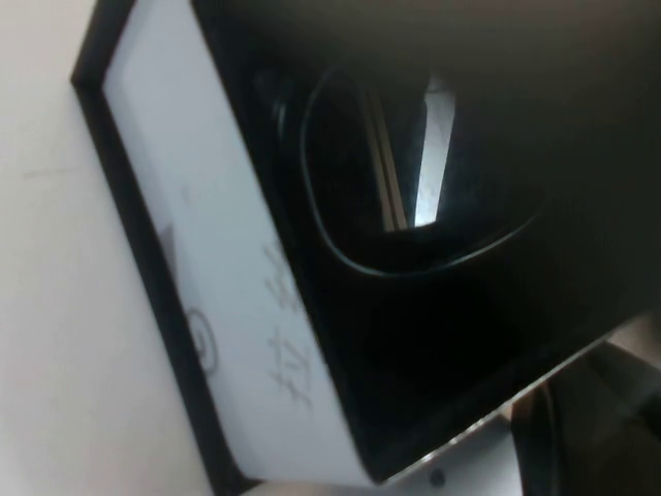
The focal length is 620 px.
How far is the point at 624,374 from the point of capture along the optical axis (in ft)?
0.32

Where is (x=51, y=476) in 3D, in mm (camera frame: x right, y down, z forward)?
(-38, 30, 86)

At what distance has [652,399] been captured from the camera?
86mm

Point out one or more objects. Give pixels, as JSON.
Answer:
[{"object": "glasses", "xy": [414, 172]}]

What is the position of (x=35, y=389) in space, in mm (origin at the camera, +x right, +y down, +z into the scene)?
(-41, 19, 88)

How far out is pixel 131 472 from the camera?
0.300ft

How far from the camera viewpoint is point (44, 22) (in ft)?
0.34

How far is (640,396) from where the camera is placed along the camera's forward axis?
89 mm

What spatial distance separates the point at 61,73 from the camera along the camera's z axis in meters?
0.10

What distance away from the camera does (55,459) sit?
0.09 metres

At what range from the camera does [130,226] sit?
9.9cm
